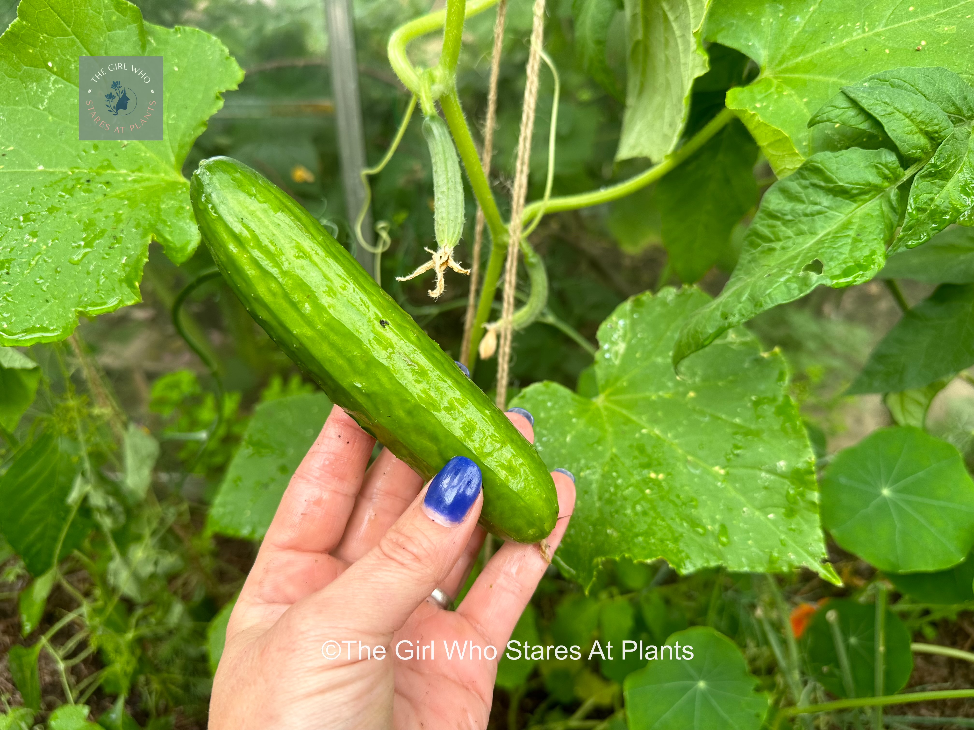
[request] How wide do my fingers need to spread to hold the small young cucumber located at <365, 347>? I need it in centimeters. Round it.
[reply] 4 centimeters or so.
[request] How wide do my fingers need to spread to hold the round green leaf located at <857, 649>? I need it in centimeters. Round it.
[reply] 5 centimeters or so.
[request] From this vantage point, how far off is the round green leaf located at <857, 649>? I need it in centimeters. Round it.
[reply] It's roughly 34 centimeters from the lens.
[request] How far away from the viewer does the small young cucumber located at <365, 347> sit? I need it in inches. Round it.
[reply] Roughly 9 inches.
